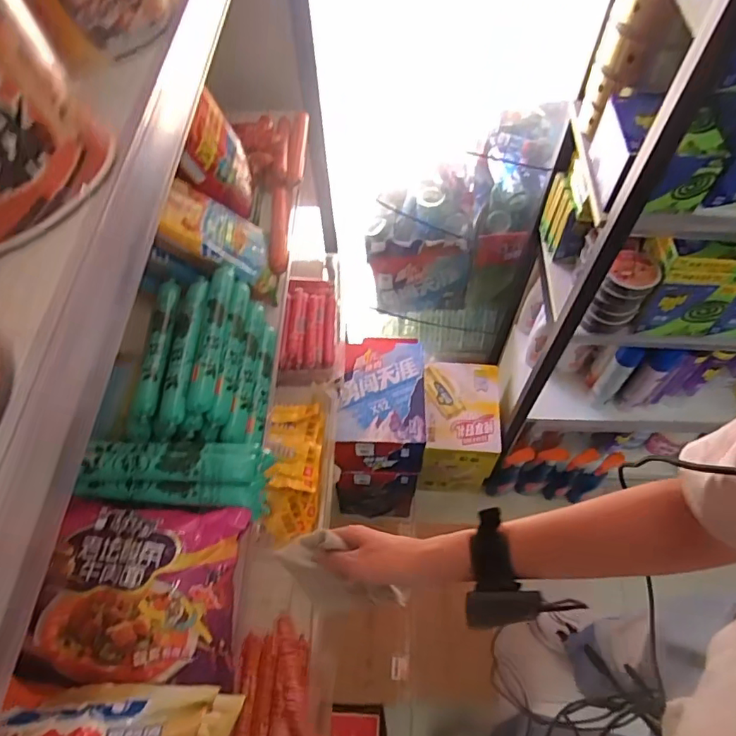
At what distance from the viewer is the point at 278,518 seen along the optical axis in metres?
0.715

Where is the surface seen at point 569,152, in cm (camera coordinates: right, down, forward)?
(37.4, -39.5, 98.2)

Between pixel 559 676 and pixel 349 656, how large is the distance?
54.2 centimetres

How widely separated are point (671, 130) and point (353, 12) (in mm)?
1004

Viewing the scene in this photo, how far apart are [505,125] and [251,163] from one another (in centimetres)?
87.7

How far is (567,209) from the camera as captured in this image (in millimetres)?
976

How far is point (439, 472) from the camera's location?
4.567ft

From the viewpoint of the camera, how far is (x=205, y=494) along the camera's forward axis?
42.4 centimetres

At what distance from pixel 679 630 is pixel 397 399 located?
69.5cm

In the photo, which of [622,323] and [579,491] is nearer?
[622,323]

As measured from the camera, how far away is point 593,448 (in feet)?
4.703

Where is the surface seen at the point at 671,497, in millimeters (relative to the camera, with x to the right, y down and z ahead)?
(257, 110, 424)

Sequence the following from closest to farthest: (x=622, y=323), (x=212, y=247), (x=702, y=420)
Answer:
(x=212, y=247)
(x=622, y=323)
(x=702, y=420)

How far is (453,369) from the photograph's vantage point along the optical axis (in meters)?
1.381

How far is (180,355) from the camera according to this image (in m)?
0.486

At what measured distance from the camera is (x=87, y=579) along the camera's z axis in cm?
38.2

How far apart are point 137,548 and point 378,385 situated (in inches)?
33.13

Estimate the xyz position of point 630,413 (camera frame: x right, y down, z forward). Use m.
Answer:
(0.621, 0.111, 1.203)

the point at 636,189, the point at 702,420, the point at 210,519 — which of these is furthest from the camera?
the point at 702,420

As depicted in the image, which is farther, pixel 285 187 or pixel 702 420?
pixel 702 420

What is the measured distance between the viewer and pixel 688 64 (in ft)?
1.859

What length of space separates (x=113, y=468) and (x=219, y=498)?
0.085 m
